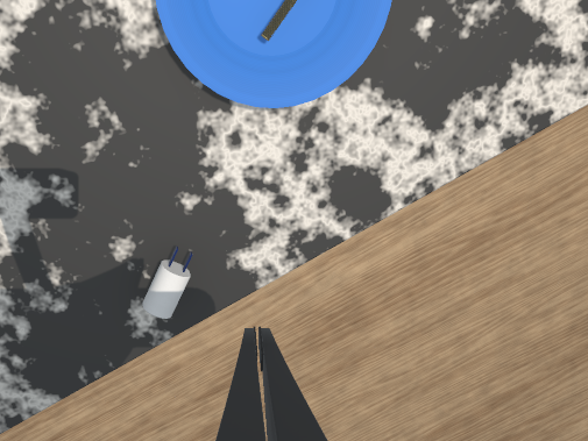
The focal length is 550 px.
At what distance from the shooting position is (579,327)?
176.1 centimetres

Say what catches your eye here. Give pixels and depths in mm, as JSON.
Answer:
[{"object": "charger", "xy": [167, 287], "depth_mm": 435}, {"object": "plate", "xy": [242, 4], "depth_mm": 404}]

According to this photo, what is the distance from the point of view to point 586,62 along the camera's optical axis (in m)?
0.484

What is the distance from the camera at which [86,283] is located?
0.448 meters

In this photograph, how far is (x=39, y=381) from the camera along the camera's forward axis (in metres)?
0.466

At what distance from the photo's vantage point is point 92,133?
1.350ft

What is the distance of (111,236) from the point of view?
0.440 metres

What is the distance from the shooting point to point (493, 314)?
167.9 centimetres

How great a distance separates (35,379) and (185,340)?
1.043m

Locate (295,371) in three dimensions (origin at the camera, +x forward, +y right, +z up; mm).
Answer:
(1597, 0, -442)

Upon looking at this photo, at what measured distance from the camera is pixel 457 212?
1.543 metres

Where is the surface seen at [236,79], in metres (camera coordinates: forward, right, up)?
(0.411, -0.044, 0.105)

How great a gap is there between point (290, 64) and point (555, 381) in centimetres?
173.2

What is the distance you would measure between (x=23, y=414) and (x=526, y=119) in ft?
1.685
